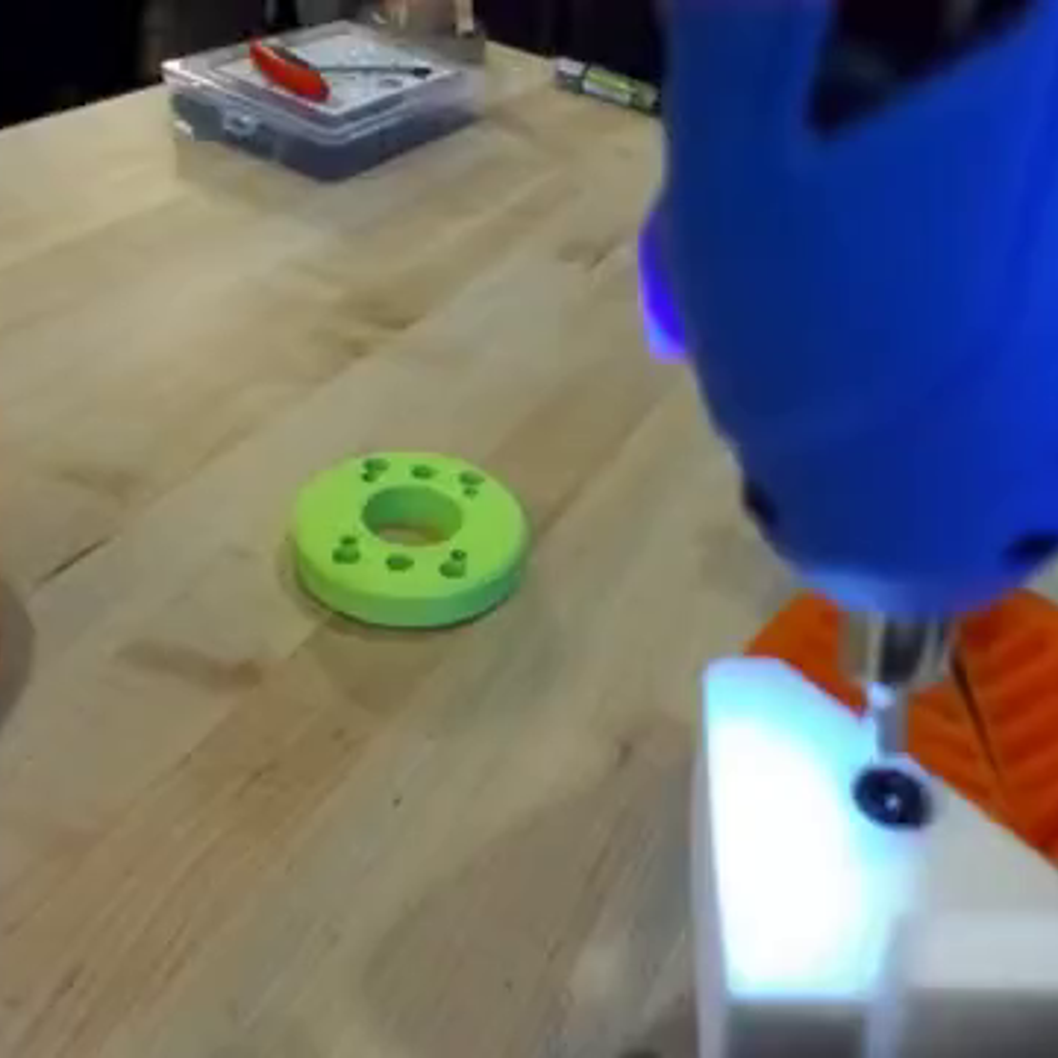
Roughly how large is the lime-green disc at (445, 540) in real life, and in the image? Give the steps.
Actual size ≈ 8.4 cm
Opposite edges: (295, 540), (527, 540)
Apparent size = 527 - 295 = 232 px
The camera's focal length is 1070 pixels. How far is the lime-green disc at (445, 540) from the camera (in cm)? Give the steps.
Distance = focal length × actual size / apparent size = 1070 × 8.4 / 232 = 38.7 cm
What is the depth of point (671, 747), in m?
0.370
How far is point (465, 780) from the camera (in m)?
0.342
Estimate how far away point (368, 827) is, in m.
0.323
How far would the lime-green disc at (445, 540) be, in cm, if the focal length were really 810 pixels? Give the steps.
Distance = focal length × actual size / apparent size = 810 × 8.4 / 232 = 29.3 cm
